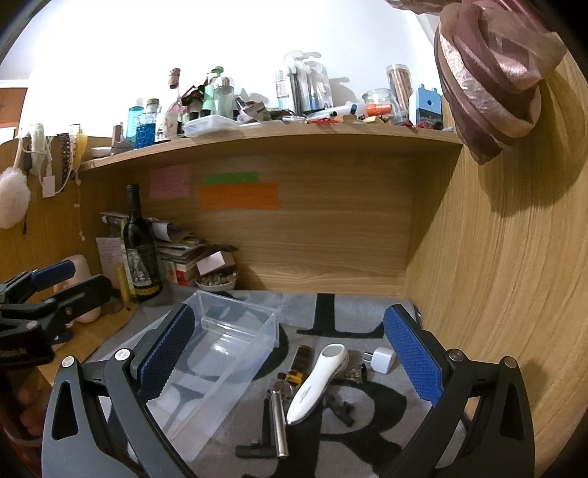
What's the distance to the point at <170, 389> from the camera position? Tell me briefly. Around 24.5 cm.
Of the point at <330, 420> and the point at <414, 76>, which one is farther from the camera? Answer in a sentence. The point at <414, 76> is more distant.
Of the point at <481, 260> and the point at <340, 92>, which has the smaller depth? Tell me briefly. Looks like the point at <481, 260>.
Work out how far the point at <405, 205> is from the camera's viewpoint. Tell me briefly. 46.9 cm from the camera.
Distance of the point at <157, 259> from the lens? Tell me briefly. Estimated at 46.5 cm.
